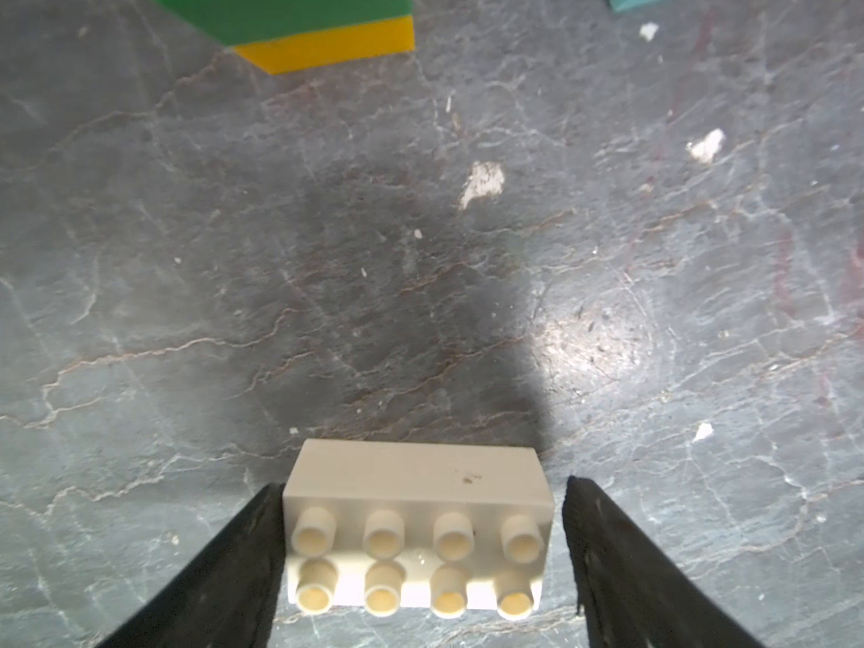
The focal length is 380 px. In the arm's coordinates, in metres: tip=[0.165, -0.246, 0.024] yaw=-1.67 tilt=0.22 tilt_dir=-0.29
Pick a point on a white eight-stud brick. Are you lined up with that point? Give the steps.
White eight-stud brick: pixel (419, 532)
Spot straight below the gripper: (428, 508)
Offset right in the image ≈ -0.002 m
Offset up in the image ≈ 0.002 m
Image right, in the arm's axes = (cos(yaw), sin(yaw)) = (cos(-1.67), sin(-1.67)) = (-0.099, -0.995)
Image up, in the arm's axes = (-sin(yaw), cos(yaw)) = (0.995, -0.099)
Move = offset right * image right + offset up * image up = -0.002 * (-0.099, -0.995) + 0.002 * (0.995, -0.099) = (0.002, 0.002) m
New position = tip + move = (0.165, -0.246) + (0.002, 0.002) = (0.167, -0.244) m
Distance to move = sqrt(0.002^2 + 0.002^2) = 0.003 m
Lined up (within 0.02 m)? 0.003 < 0.02, so yes
